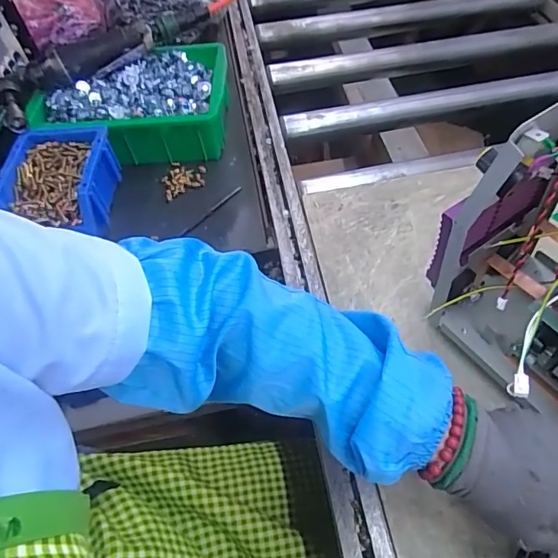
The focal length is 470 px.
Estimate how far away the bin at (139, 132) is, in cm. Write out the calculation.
Opposite edges: (26, 116), (227, 101)
Actual span: about 27.8 cm
Apparent span = sqrt((227 - 26)^2 + (116 - 101)^2) = 202 px
Distance from the camera = focal length * actual span / apparent span = 470 * 27.8 / 202 = 64.7 cm
